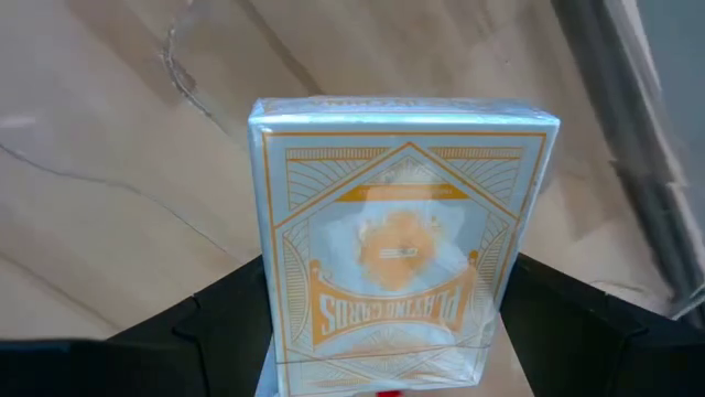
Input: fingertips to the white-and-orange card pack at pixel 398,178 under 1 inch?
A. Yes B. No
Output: B.
